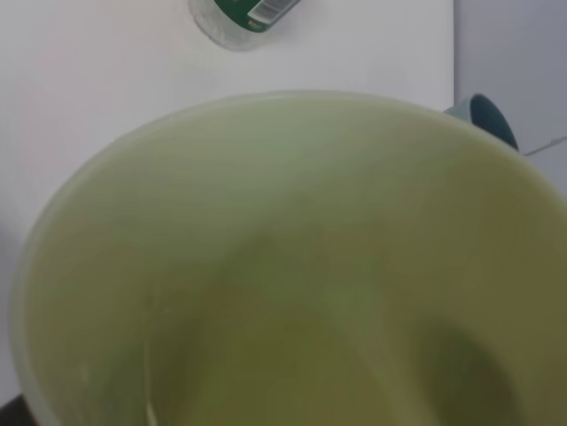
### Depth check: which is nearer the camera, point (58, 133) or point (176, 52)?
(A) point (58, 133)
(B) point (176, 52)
A

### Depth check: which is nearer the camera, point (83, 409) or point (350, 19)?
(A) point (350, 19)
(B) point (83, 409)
B

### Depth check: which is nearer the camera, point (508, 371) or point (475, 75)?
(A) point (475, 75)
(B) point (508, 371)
B

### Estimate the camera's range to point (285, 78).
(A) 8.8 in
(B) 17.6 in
B

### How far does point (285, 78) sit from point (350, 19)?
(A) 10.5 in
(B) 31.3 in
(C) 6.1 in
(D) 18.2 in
C

